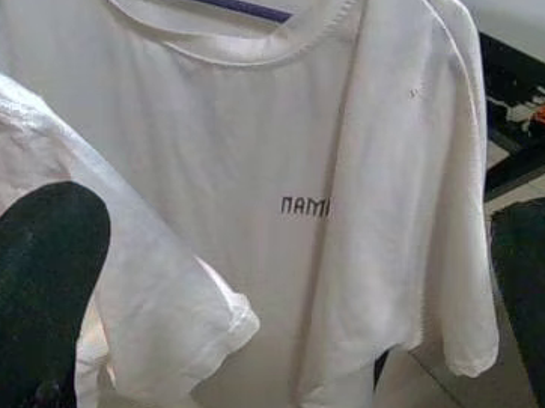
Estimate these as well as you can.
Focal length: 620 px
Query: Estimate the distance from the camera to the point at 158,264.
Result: By my estimate, the point at 158,264 is 0.31m from the camera.
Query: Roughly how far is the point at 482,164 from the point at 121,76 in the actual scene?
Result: In the real scene, the point at 482,164 and the point at 121,76 are separated by 0.25m, point to point.
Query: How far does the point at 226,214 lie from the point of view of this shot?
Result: The range from the camera to the point at 226,214 is 0.48m.
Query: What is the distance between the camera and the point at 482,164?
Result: The point at 482,164 sits 0.40m from the camera.
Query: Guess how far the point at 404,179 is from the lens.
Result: The camera's distance to the point at 404,179 comes out to 0.40m.
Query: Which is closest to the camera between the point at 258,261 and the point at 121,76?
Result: Between the point at 258,261 and the point at 121,76, the one closer to the camera is the point at 121,76.
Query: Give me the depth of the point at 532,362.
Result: The distance between the lens and the point at 532,362 is 0.09m.
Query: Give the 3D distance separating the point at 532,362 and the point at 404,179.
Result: The actual distance between the point at 532,362 and the point at 404,179 is close to 0.32m.
